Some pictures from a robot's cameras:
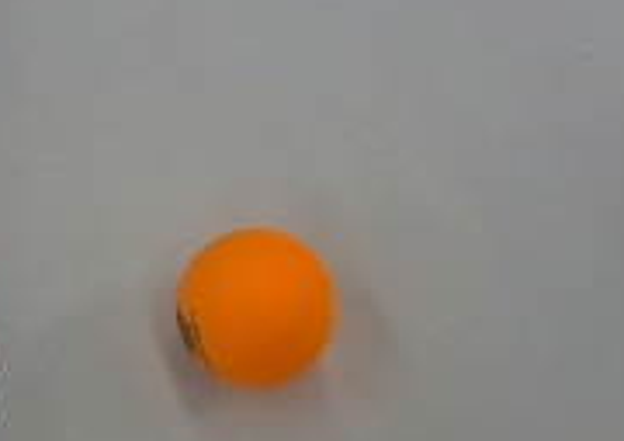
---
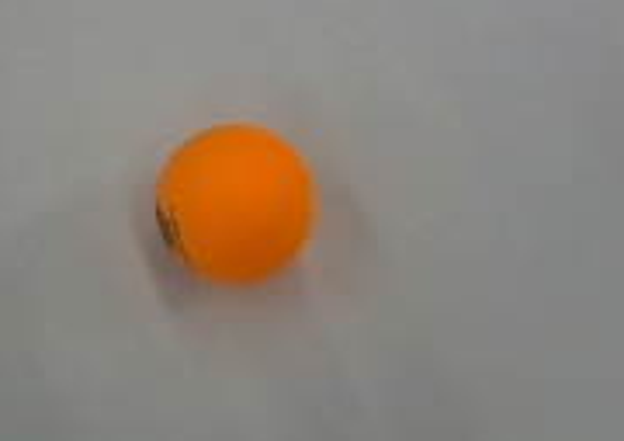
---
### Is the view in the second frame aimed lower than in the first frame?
Yes

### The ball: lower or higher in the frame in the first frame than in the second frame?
Lower

